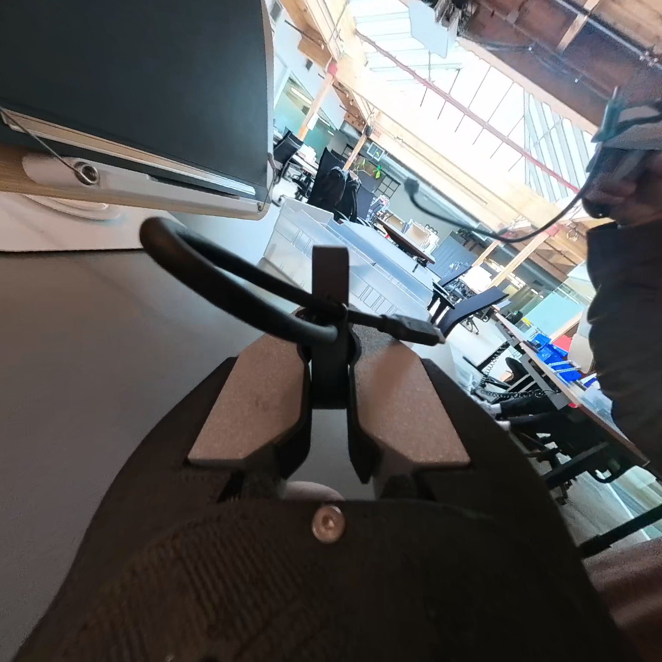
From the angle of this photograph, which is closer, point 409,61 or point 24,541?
point 24,541

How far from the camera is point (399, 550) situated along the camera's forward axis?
0.05 meters

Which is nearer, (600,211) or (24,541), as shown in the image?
(24,541)

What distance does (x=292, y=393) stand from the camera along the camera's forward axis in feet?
0.27

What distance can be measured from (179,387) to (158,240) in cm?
17.5

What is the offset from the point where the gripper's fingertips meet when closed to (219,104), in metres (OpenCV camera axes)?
(-0.102, -0.192, 0.102)

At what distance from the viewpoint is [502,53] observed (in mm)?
3118

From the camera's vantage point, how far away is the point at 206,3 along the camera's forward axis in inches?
8.96

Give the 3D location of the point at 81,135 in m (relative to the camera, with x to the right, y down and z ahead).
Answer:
(-0.141, -0.110, 0.157)

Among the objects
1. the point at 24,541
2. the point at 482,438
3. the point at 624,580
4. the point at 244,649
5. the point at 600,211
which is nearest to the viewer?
the point at 244,649

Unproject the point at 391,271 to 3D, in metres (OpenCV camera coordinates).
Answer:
(0.131, -0.128, 0.599)

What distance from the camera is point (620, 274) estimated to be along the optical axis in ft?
1.27

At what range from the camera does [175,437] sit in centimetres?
6.9

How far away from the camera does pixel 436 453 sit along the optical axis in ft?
0.22

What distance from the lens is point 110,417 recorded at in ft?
0.52

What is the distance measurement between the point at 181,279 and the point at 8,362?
0.18 meters

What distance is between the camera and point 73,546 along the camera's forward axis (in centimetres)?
11.4

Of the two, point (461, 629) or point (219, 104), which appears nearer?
point (461, 629)

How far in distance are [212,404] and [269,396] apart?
0.01 m

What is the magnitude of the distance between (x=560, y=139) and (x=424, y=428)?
6.29 m

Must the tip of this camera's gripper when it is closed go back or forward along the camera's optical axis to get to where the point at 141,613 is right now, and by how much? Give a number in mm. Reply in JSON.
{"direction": "back", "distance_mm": 112}

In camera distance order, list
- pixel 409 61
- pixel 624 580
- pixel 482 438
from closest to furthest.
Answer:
pixel 482 438, pixel 624 580, pixel 409 61

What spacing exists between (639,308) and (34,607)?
23.67 inches

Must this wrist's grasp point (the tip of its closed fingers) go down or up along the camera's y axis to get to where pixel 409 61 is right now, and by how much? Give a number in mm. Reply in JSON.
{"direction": "up", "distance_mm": 4653}

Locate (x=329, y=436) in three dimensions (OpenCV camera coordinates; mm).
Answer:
(-1, 93, 244)

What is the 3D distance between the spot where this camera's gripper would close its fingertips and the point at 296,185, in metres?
5.53

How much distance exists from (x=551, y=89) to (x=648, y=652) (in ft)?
15.24
